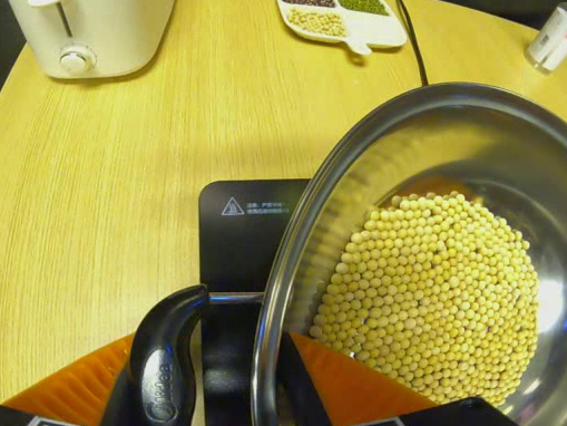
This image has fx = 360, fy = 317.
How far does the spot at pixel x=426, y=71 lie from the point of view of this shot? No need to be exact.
Roughly 15 inches.
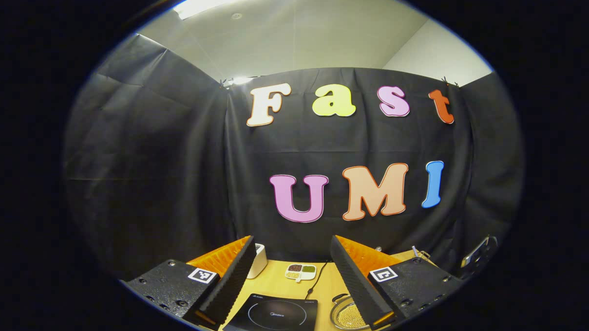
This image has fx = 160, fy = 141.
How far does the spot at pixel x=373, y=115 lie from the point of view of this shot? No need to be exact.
Roughly 27 inches.
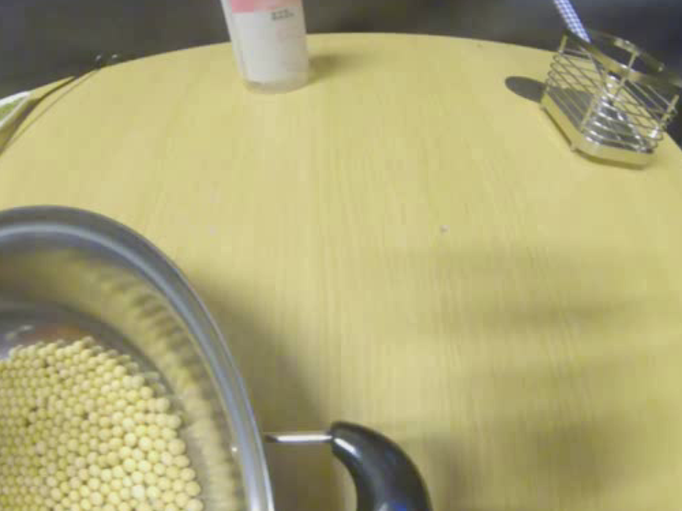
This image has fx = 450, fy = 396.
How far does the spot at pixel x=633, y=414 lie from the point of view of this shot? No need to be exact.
Roughly 7 inches.
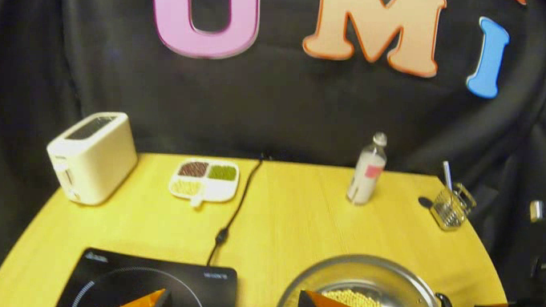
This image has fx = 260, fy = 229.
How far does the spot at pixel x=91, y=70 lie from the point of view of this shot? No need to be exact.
Roughly 22 inches.
